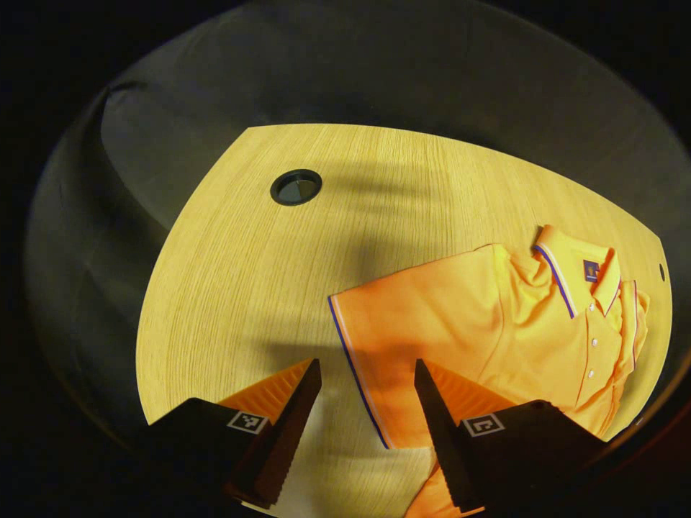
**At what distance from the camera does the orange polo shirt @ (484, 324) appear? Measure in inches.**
It's 6.5 inches away.

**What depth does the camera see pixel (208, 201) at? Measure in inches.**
Approximately 9.8 inches.

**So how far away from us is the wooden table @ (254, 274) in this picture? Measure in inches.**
Looks like 8.0 inches.

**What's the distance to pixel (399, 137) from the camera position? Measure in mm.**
Depth: 268 millimeters.

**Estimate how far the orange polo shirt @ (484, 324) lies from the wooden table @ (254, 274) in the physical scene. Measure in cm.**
approx 21.2 centimeters

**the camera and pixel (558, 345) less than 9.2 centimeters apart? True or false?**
False

